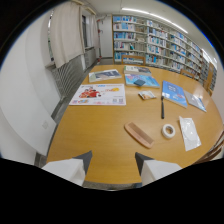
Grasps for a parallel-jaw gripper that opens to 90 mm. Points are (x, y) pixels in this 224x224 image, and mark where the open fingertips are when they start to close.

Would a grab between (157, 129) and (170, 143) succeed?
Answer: No

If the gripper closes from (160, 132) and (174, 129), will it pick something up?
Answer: Yes

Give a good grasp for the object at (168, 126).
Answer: [[161, 125], [174, 138]]

